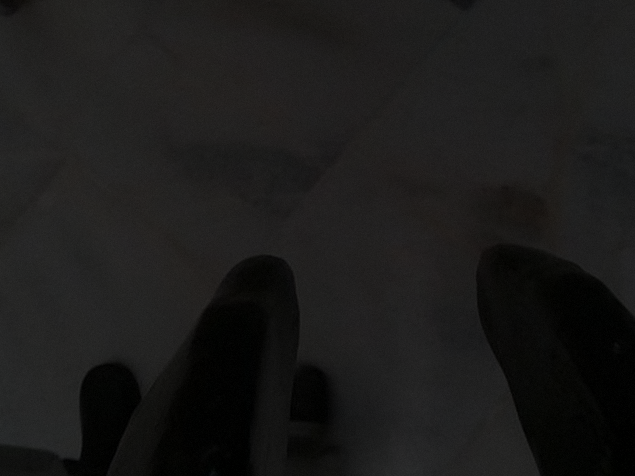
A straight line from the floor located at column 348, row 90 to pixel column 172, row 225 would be 27.4cm long.
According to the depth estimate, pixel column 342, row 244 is 66.8cm from the camera.
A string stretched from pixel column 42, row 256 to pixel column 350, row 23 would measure 48.5cm.
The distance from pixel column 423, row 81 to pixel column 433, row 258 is 22.1cm.
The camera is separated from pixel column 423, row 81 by 68.8cm.
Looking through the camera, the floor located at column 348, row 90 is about 69.7cm away.
